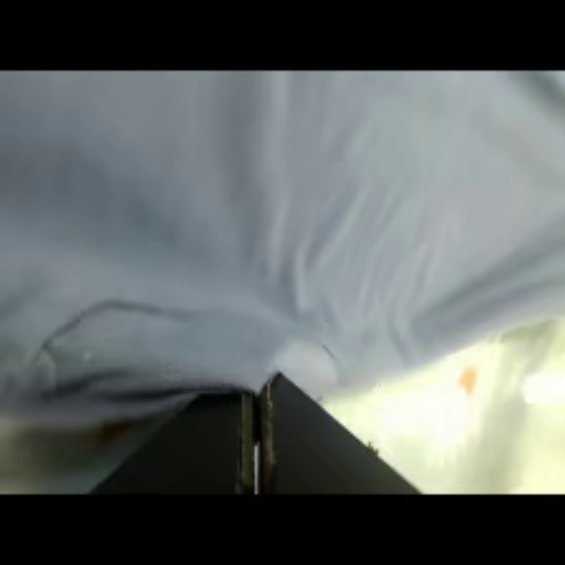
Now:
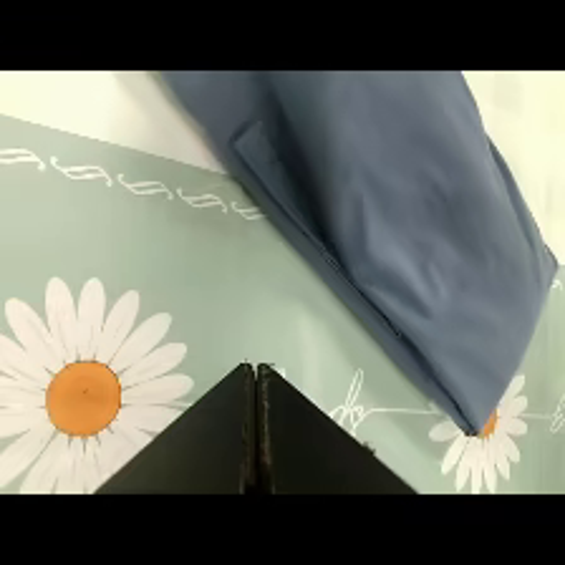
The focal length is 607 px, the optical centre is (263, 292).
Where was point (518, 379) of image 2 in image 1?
[496, 356]
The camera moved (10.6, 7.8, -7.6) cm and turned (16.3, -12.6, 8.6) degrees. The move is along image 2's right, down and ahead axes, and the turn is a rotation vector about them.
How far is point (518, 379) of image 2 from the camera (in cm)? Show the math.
Match in image 1: (496, 356)
Lens distortion: small
With the camera's turn undone = (496, 356) rotated by (-16.3, 12.6, -8.6) degrees = (714, 506)
Parallax in x = 714 - 518 = 196 px
Pixels from centre = 714 - 263 = 451 px
Depth = (focal length * move right - pixels from centre * move ahead) / parallax = (607 * 10.6 - 451 * (-7.6)) / 196 = (6434.2 - (-3427.6)) / 196 = 9861.8 / 196 = 50.3 cm
